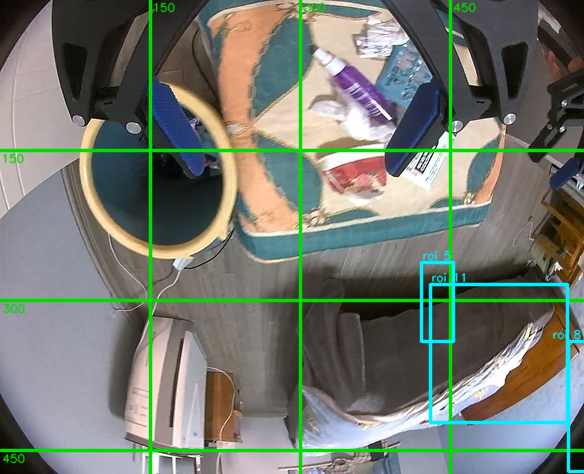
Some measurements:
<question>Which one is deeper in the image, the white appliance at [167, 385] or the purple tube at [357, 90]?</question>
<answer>white appliance</answer>
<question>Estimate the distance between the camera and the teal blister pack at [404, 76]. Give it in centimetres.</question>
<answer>20.7</answer>
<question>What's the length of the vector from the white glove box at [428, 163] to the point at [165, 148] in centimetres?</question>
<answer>34.4</answer>
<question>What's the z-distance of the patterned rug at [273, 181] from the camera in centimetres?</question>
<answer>29.8</answer>
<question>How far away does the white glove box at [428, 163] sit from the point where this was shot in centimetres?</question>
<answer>29.0</answer>
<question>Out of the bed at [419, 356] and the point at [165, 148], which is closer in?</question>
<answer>point at [165, 148]</answer>
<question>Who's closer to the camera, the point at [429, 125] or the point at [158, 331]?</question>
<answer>point at [429, 125]</answer>
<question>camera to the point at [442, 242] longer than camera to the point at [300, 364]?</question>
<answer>no</answer>
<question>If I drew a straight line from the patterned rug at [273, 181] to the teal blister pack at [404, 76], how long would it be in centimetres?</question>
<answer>23.2</answer>
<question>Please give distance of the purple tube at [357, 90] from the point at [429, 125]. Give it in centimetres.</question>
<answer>20.4</answer>
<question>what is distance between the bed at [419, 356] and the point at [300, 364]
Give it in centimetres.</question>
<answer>83.2</answer>
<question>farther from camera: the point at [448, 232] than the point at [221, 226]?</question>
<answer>yes</answer>
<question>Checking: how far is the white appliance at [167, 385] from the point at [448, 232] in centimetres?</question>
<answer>121.7</answer>
